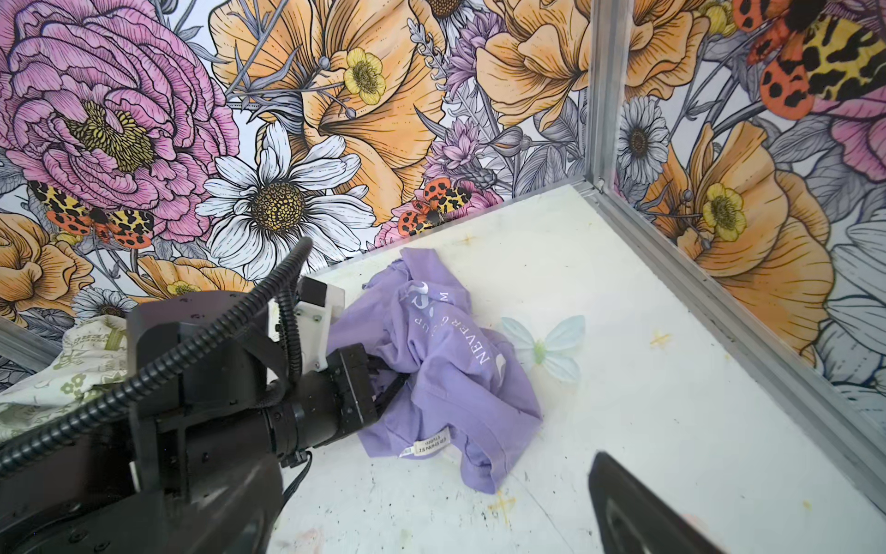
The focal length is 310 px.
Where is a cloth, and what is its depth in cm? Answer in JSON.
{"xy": [469, 393], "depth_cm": 27.5}
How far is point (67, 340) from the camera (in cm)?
55.4
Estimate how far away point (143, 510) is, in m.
0.154
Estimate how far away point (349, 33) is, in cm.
41.4
